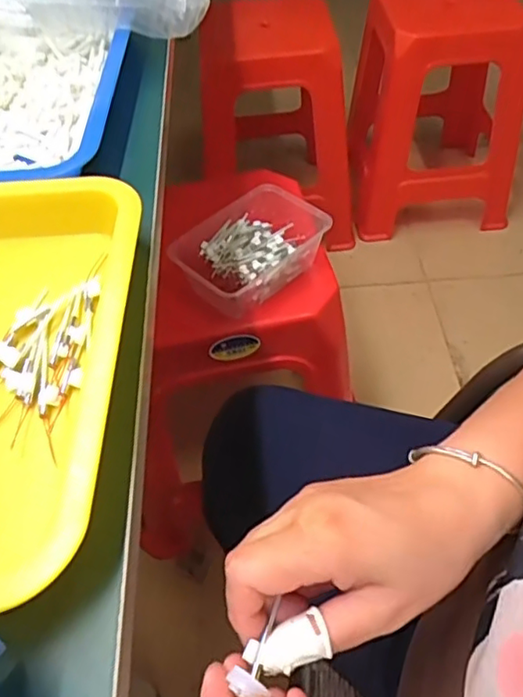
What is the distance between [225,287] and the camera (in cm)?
66.7

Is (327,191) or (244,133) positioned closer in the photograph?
(327,191)

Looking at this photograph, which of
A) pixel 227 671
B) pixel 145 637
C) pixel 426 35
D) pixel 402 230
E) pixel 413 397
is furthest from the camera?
pixel 402 230

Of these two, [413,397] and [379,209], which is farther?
[379,209]

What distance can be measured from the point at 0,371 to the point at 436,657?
0.960ft

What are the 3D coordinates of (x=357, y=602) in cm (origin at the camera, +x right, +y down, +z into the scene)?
(4.3, 11.4, 27.5)

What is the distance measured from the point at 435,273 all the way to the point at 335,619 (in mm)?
1140

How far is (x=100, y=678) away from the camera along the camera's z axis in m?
0.238

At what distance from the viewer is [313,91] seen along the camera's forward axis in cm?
115.7

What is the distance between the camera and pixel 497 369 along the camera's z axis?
519mm

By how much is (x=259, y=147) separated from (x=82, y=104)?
44.36 inches

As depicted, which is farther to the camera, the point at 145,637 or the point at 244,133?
the point at 244,133

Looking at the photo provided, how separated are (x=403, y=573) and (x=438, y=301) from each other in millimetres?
1151

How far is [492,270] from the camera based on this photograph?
4.298 feet

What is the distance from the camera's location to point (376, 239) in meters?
1.414

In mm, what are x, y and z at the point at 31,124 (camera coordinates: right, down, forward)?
(-182, -178, 464)

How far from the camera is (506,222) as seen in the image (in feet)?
4.554

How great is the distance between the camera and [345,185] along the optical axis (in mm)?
1329

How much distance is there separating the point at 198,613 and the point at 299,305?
0.526 m

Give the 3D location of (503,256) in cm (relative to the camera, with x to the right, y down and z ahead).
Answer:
(52.9, -20.2, 131.1)

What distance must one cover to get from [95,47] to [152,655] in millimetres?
780

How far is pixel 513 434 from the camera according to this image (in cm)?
32.1

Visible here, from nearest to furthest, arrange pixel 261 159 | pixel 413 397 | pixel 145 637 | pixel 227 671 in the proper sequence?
pixel 227 671, pixel 145 637, pixel 413 397, pixel 261 159
